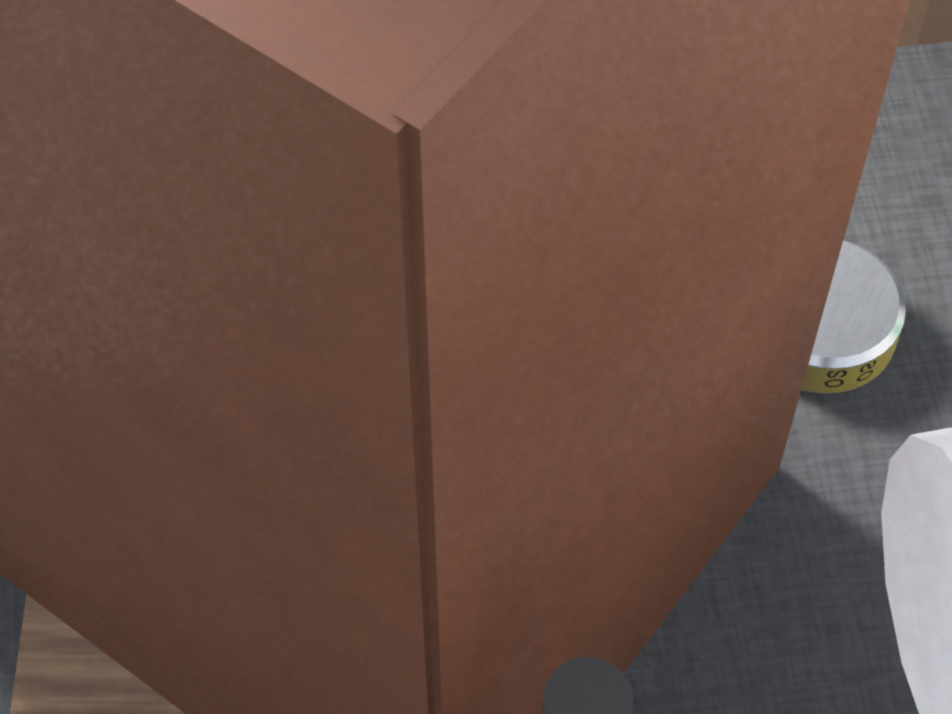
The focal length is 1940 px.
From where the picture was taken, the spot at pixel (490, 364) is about 54.2 centimetres away.
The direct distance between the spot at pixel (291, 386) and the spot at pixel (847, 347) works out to 53.6 centimetres.
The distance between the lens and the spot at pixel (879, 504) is 102.4 centimetres.
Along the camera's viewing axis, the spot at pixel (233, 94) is 45.3 centimetres out.
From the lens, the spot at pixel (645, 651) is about 98.0 centimetres away.
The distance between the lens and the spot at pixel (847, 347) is 103.4 centimetres.
